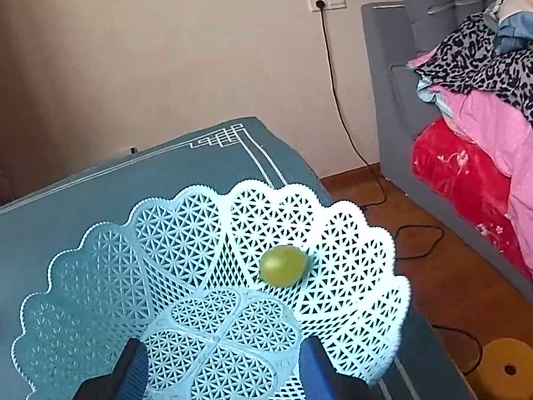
For this photo, is the green tomato at (284,265) or the yellow stool at (505,384) closer to the camera?
Options: the yellow stool | the green tomato

the green tomato

How wide does the green tomato at (284,265) measure?
Options: 15 mm | 32 mm | 7 mm

32 mm

Work out how far the yellow stool at (505,384) is from the green tomato at (284,265).
Options: 772 mm | 1321 mm | 451 mm | 2260 mm

772 mm

